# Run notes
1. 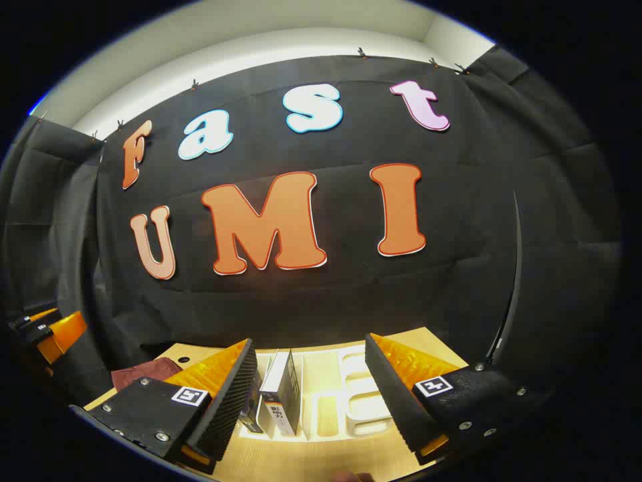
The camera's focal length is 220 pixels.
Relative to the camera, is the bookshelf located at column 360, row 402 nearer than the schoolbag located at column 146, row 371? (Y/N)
Y
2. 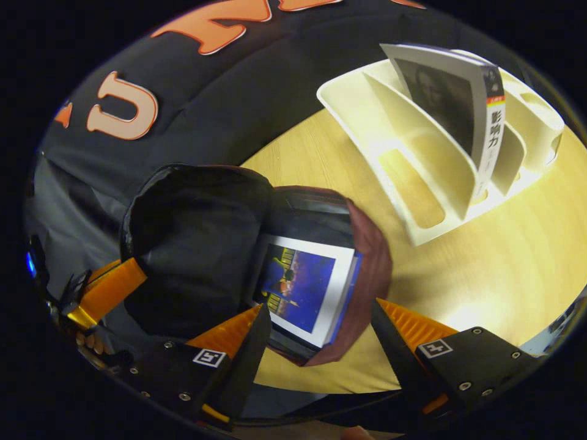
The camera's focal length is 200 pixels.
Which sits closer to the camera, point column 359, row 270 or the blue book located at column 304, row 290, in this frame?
point column 359, row 270
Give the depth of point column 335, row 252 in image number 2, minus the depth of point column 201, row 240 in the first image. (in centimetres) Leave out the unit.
-38.2
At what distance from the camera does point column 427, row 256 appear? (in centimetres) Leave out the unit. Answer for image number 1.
64.6
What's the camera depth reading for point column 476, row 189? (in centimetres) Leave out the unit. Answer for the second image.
12.5
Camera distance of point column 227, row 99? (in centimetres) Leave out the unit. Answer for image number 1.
57.8
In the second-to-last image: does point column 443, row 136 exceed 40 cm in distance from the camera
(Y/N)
Y
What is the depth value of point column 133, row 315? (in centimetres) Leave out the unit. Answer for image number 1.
59.2
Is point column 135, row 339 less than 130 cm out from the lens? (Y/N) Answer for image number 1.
Y
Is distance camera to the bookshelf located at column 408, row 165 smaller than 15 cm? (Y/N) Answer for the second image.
N
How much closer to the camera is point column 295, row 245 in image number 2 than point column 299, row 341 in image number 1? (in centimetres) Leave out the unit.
42.1
